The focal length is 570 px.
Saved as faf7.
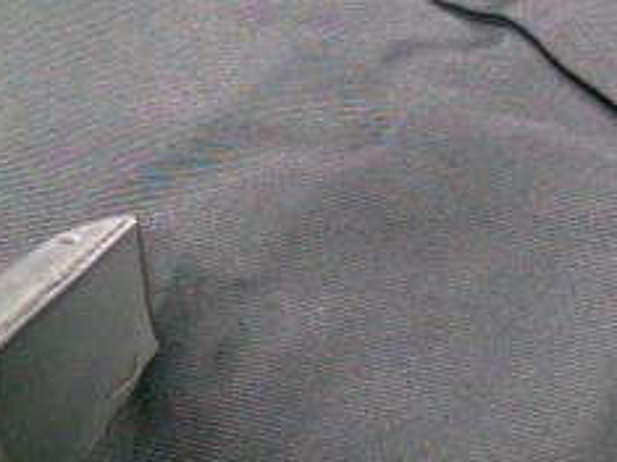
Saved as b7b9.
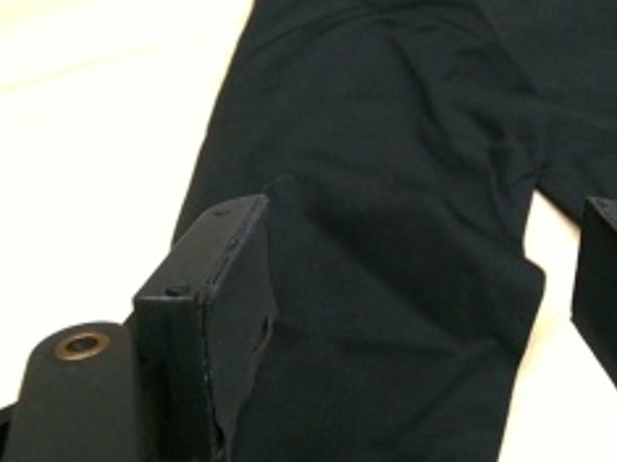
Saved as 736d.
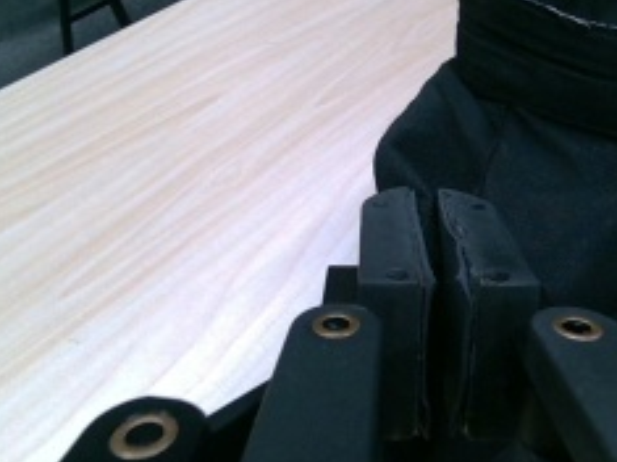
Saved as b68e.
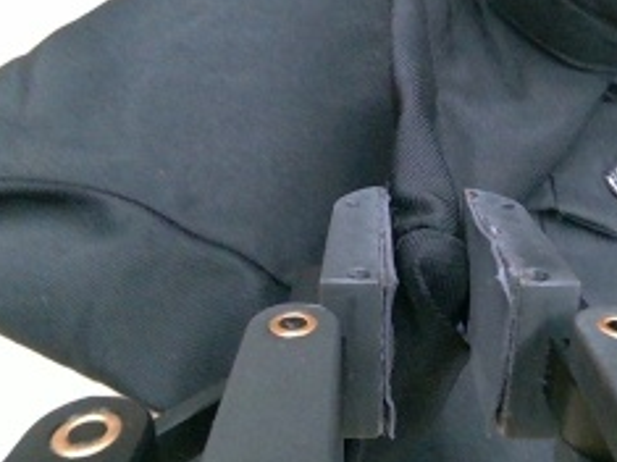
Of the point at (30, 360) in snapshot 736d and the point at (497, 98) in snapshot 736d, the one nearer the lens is the point at (497, 98) in snapshot 736d.
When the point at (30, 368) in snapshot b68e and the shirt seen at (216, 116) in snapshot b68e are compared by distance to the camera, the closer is the point at (30, 368) in snapshot b68e.
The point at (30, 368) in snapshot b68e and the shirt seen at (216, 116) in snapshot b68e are eight centimetres apart.
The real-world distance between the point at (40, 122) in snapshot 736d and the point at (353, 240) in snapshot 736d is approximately twenty-two centimetres.
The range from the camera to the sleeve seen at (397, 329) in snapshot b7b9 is seventeen centimetres.
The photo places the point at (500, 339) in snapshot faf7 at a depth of nine centimetres.
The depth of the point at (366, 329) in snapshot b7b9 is seventeen centimetres.
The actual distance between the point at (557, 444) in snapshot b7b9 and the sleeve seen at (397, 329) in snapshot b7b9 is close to six centimetres.
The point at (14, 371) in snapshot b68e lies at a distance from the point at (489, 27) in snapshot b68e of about fifteen centimetres.
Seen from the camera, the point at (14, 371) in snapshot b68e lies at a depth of fourteen centimetres.
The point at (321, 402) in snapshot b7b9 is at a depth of sixteen centimetres.
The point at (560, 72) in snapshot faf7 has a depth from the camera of eleven centimetres.
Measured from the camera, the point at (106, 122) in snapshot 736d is thirty-seven centimetres away.
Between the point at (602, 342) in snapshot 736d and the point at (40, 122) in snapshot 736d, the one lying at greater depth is the point at (40, 122) in snapshot 736d.
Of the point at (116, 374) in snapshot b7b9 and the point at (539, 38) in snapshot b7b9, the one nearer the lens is the point at (116, 374) in snapshot b7b9.
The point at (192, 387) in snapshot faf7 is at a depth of nine centimetres.
